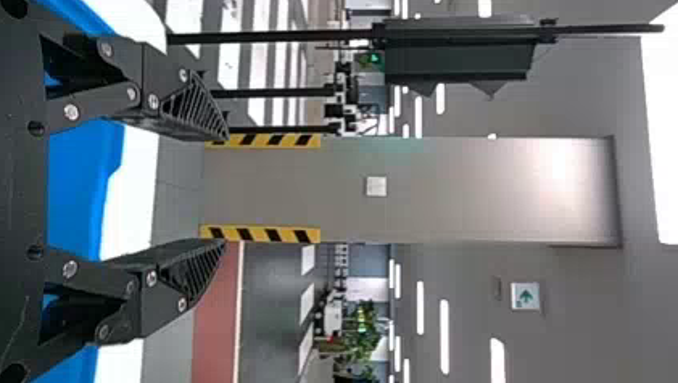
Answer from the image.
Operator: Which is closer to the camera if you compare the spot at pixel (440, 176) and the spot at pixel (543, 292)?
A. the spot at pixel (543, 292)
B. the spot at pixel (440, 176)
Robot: B
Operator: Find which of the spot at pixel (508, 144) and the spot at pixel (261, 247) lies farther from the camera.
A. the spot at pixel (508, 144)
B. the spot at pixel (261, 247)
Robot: B
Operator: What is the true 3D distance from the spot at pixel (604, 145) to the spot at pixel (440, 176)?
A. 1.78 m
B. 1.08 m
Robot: B
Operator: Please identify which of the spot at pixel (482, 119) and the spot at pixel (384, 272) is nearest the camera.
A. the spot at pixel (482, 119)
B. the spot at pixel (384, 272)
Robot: A
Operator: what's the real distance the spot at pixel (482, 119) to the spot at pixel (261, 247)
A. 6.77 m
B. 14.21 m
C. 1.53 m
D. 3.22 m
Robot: D
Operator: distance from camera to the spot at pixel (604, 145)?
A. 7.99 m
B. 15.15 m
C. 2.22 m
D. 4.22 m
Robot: C
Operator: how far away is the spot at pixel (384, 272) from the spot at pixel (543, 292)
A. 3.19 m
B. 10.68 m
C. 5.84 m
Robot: B
